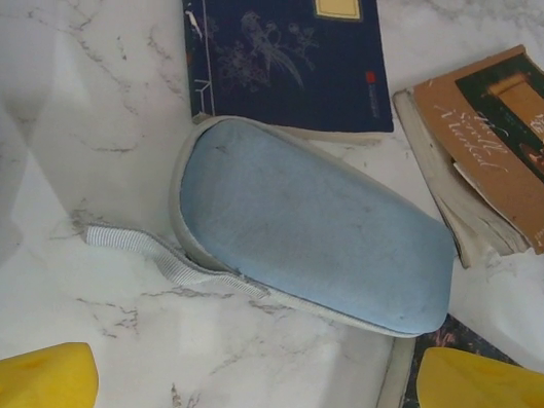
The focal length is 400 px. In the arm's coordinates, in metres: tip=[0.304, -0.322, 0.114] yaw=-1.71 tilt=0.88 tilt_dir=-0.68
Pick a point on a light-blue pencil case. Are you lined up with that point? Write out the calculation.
Light-blue pencil case: pixel (274, 218)
Spot straight below the gripper: (138, 346)
Error right in the image ≈ 0.048 m
Error up in the image ≈ 0.059 m
Image right, in the arm's axes = (cos(yaw), sin(yaw)) = (cos(-1.71), sin(-1.71)) = (-0.139, -0.990)
Image up, in the arm's axes = (-sin(yaw), cos(yaw)) = (0.990, -0.139)
Move = error right × image right + error up × image up = 0.048 × (-0.139, -0.990) + 0.059 × (0.990, -0.139) = (0.052, -0.056) m
Goal = tip + move = (0.304, -0.322) + (0.052, -0.056) = (0.356, -0.378) m
Distance to move = √(0.052² + (-0.056)²) = 0.076 m
Lined up (within 0.02 m)? 0.076 ≥ 0.02, so no
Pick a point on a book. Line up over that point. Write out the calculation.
Book: pixel (494, 130)
Spot straight below the gripper: (138, 346)
Error right in the image ≈ 0.258 m
Error up in the image ≈ 0.163 m
Image right, in the arm's axes = (cos(yaw), sin(yaw)) = (cos(-1.71), sin(-1.71)) = (-0.139, -0.990)
Image up, in the arm's axes = (-sin(yaw), cos(yaw)) = (0.990, -0.139)
Move = error right × image right + error up × image up = 0.258 × (-0.139, -0.990) + 0.163 × (0.990, -0.139) = (0.126, -0.278) m
Goal = tip + move = (0.304, -0.322) + (0.126, -0.278) = (0.430, -0.600) m
Distance to move = √(0.126² + (-0.278)²) = 0.305 m
Lined up already (within 0.02 m)? 0.305 ≥ 0.02, so no
